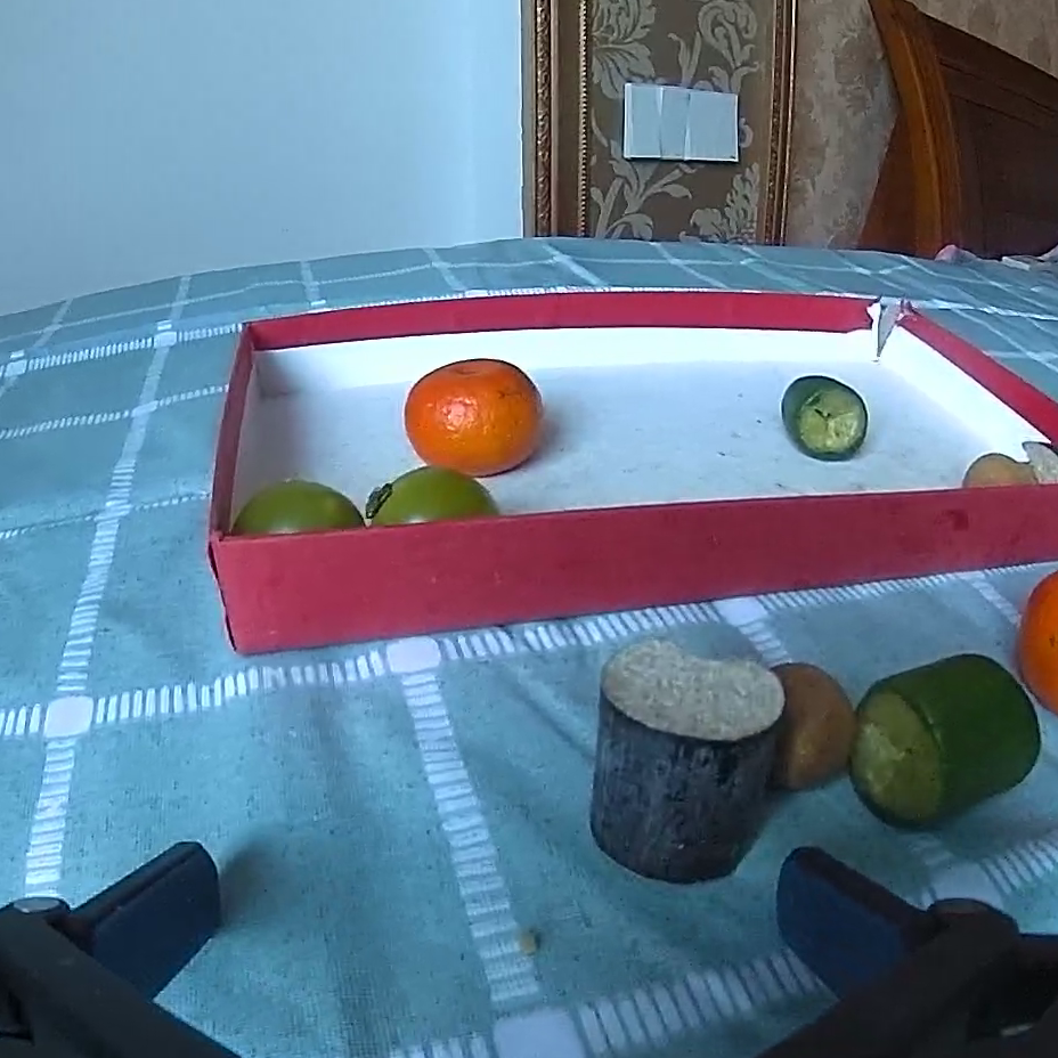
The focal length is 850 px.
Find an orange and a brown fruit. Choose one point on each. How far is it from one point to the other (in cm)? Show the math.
Orange: at (477, 413), depth: about 26.0 cm
Brown fruit: at (819, 711), depth: about 16.6 cm
Gap in the image plane: about 11.3 cm
Depth gap = 26.0 - 16.6 = 9.4 cm
Distance = sqrt(gap in the image plane^2 + depth gap^2) = sqrt(11.3^2 + 9.4^2) = 14.7 cm
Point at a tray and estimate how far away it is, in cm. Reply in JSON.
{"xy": [667, 429], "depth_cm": 31.7}
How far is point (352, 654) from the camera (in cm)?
21.3
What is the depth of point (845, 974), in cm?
11.0
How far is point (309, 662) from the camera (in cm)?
21.0
